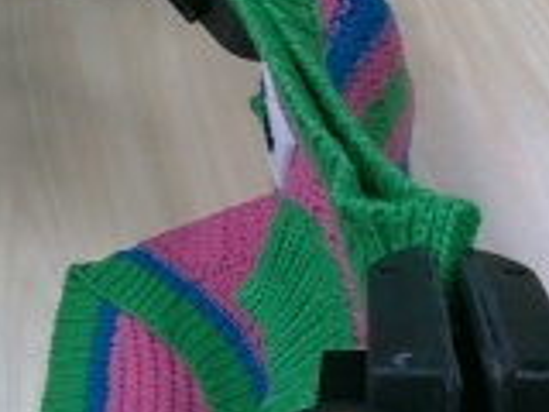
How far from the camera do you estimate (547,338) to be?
77mm

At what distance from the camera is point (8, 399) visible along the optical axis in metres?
0.28

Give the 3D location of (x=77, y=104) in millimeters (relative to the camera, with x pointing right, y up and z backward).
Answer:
(-87, 45, -352)

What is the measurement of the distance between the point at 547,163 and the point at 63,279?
0.19 metres

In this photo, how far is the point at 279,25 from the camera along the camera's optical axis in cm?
17.4

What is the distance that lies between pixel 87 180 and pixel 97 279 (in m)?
0.07

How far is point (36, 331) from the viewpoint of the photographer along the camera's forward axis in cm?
28.9

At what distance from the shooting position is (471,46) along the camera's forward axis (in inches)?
12.89

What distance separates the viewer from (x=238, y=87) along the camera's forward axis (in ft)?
1.11

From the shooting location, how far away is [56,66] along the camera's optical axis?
1.206ft

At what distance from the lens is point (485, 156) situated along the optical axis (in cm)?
29.4

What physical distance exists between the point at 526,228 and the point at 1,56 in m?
0.26

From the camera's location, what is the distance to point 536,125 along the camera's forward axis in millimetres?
298

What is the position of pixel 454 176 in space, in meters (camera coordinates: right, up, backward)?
(0.072, 0.012, -0.291)

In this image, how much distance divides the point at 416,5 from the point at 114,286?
191 millimetres

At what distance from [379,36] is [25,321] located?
17.7 centimetres

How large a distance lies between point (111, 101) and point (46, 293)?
9.6cm

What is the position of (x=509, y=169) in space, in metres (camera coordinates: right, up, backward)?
(0.093, 0.014, -0.288)
